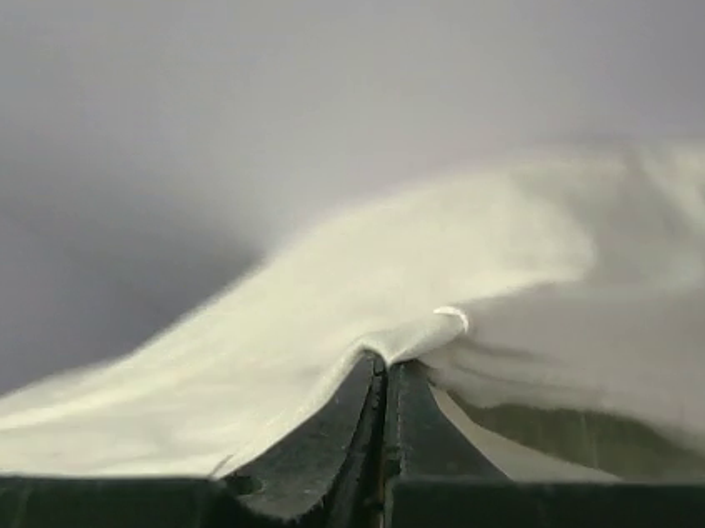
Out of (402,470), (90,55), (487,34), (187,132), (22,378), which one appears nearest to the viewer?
(402,470)

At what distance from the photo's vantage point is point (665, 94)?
1.616ft

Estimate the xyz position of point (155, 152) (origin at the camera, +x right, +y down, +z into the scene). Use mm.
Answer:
(-208, -119, 725)

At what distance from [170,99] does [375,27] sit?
234 millimetres

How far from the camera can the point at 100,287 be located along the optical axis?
38.67 inches

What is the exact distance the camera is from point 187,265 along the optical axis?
0.890 meters

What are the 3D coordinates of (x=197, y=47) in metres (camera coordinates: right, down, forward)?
(-0.135, -0.190, 0.595)

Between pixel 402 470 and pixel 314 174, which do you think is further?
pixel 314 174

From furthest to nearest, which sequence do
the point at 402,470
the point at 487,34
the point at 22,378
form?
the point at 22,378
the point at 487,34
the point at 402,470

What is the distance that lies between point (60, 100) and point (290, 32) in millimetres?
289

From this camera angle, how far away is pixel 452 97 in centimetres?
55.6

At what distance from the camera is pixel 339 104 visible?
1.967 ft

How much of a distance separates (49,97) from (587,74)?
533mm

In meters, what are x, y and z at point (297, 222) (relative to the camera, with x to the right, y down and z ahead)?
(-0.061, -0.046, 0.751)

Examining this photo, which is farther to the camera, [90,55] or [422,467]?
[90,55]

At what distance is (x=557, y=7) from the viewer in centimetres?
46.8

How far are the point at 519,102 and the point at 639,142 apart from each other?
0.350 feet

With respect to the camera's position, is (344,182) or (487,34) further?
(344,182)

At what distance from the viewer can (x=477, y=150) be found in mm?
592

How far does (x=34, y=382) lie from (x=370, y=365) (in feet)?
2.859

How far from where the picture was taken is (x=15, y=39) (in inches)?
25.64

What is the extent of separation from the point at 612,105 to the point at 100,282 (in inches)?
29.75

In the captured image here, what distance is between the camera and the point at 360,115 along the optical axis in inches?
23.73
